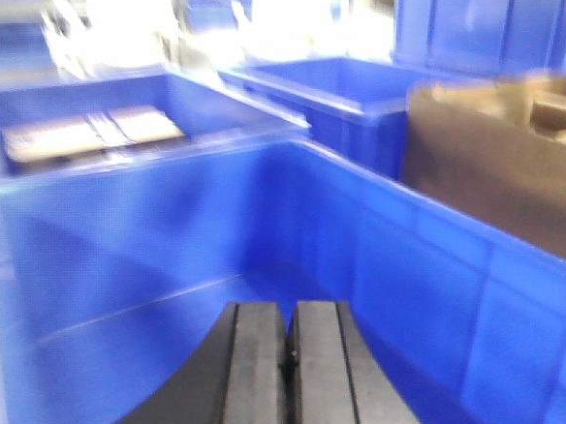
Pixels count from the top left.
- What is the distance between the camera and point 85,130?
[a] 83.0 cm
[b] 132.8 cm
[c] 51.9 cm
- a
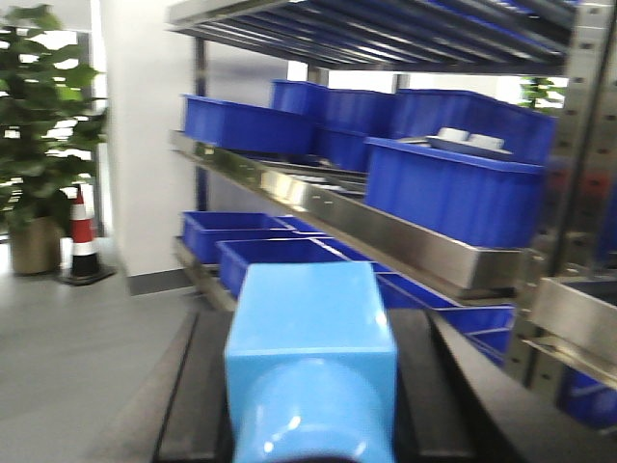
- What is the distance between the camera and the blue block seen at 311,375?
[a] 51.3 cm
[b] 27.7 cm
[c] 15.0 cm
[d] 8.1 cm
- d
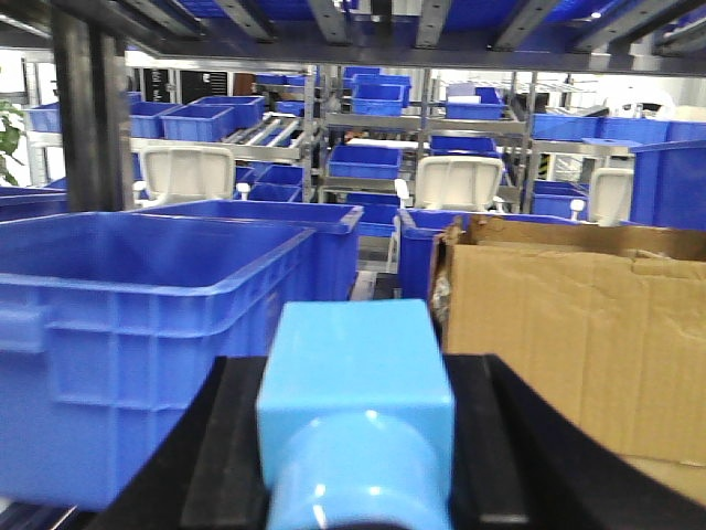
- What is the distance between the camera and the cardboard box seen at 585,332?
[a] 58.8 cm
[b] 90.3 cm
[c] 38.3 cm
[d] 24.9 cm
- c
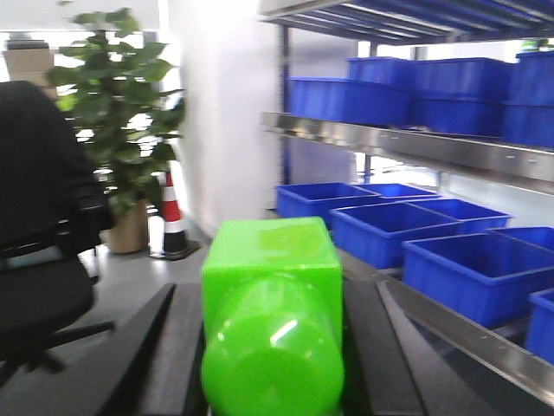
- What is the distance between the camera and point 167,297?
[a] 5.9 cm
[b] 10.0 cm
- b
